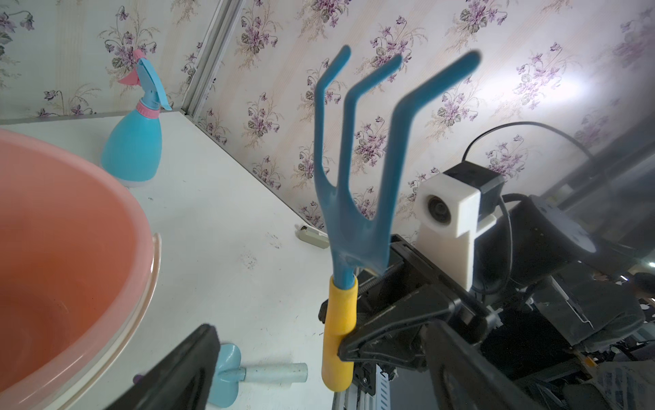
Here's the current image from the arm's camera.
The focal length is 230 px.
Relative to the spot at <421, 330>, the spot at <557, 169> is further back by 48.8 centimetres.
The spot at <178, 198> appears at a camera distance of 48.9 centimetres.
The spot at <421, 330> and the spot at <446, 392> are 8.3 centimetres apart.
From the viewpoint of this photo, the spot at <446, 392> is 8.3 centimetres away.
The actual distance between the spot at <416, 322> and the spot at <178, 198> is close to 50.7 centimetres.
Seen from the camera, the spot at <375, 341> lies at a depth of 15.3 centimetres.
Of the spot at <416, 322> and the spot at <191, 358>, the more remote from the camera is the spot at <416, 322>.
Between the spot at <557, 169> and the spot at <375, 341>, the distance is 81.8 centimetres.
